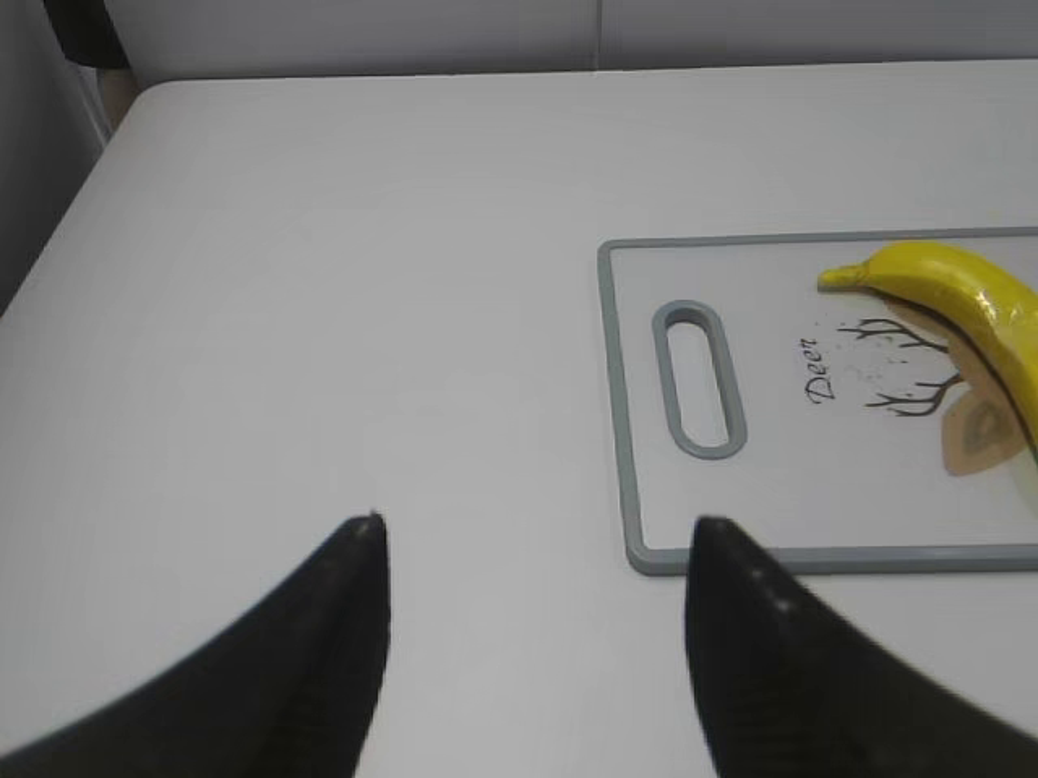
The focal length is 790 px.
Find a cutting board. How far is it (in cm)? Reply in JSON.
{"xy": [881, 462], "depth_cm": 40.1}
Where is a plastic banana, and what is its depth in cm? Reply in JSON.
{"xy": [946, 279], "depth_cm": 44.4}
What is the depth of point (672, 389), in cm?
44.0
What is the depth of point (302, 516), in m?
0.405
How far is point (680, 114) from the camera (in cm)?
62.3
